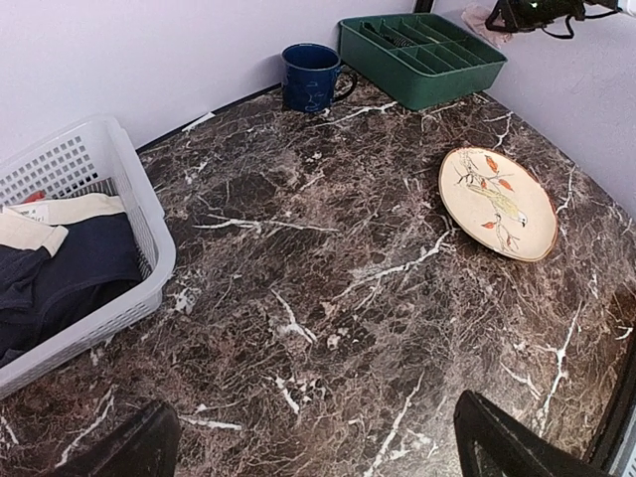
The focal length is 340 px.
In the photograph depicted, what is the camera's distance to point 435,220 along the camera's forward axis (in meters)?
0.421

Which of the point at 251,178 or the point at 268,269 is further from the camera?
the point at 251,178

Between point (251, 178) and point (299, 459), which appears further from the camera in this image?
point (251, 178)

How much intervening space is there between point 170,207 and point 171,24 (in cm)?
24.8

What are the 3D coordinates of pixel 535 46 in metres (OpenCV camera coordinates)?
(0.481, -0.412, 0.534)

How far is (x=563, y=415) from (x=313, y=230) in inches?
15.07

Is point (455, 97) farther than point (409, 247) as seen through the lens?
Yes

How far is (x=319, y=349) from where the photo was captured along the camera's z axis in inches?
12.70

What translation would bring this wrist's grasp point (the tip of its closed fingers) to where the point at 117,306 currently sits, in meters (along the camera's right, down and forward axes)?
(-0.144, -0.005, 0.129)

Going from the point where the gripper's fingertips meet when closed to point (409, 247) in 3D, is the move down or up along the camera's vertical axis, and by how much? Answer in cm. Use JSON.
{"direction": "up", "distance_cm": 4.4}

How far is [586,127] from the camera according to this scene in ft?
1.756

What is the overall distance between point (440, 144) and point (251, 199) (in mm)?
313

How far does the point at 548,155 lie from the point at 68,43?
78.9cm

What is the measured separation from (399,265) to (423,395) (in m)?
0.147

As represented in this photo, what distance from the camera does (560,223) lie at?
443 mm

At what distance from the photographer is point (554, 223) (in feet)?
1.321

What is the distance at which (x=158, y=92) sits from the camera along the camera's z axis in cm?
42.9

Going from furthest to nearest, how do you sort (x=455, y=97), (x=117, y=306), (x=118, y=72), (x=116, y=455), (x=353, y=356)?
1. (x=455, y=97)
2. (x=118, y=72)
3. (x=353, y=356)
4. (x=117, y=306)
5. (x=116, y=455)

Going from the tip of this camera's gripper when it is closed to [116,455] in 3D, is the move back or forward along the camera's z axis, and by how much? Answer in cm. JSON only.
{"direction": "back", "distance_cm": 3.4}

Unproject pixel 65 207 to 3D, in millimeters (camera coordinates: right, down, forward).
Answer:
(-287, -38, 328)

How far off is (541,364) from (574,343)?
0.072 metres

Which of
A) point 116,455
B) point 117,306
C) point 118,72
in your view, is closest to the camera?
point 116,455

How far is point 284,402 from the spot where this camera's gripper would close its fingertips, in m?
0.224

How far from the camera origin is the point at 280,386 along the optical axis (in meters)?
0.300

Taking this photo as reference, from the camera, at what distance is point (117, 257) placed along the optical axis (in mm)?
321

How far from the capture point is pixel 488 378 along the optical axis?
31.2 cm

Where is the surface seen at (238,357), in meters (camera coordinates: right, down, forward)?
(-0.068, 0.113, 0.312)
